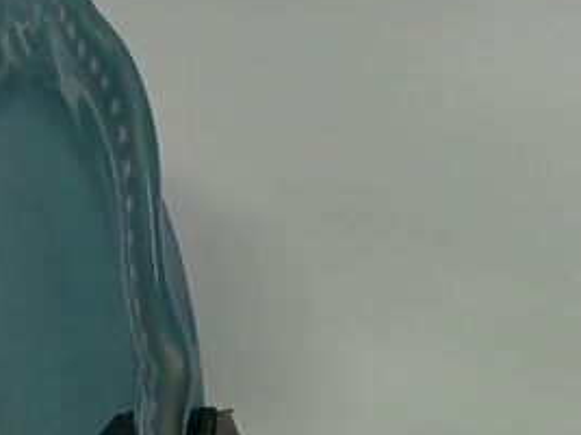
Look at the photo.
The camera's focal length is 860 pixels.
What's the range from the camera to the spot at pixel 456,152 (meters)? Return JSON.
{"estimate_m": 0.310}
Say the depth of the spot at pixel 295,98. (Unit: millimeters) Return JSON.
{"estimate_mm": 335}
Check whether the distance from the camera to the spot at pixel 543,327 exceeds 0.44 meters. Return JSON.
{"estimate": false}
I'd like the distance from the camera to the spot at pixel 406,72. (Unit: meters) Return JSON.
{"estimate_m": 0.323}
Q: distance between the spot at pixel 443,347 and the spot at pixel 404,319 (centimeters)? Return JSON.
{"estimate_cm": 1.7}
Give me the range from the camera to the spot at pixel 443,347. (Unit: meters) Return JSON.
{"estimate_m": 0.297}
